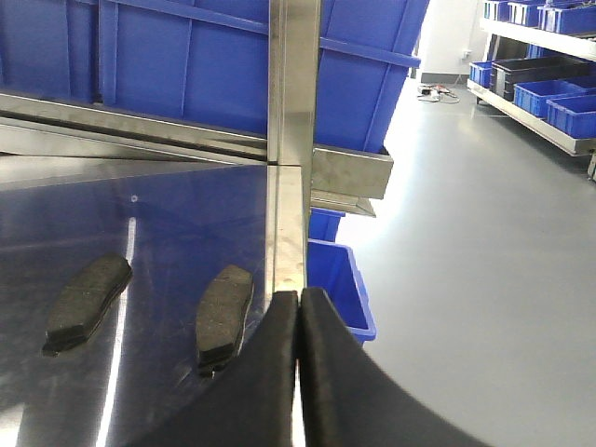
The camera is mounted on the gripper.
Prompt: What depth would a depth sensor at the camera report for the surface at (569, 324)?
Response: 5.4 ft

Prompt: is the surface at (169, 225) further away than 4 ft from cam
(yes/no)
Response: no

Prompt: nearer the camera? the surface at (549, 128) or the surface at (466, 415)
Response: the surface at (466, 415)

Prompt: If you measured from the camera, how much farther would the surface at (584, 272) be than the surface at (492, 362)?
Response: 1.5 ft

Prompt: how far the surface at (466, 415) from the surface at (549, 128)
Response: 7.9 ft

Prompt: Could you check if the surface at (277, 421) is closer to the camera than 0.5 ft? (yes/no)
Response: yes

